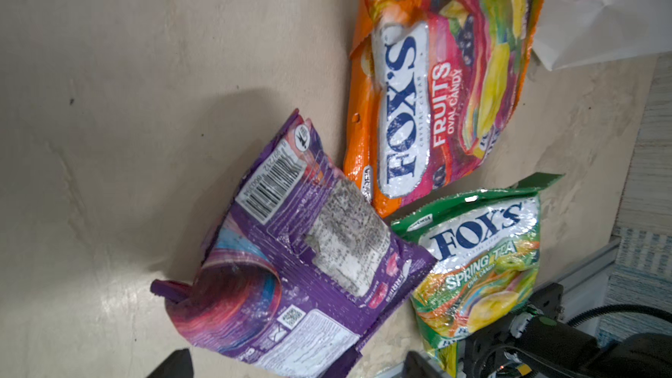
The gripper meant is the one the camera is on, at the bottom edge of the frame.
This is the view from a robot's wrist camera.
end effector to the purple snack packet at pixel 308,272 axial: 2in.
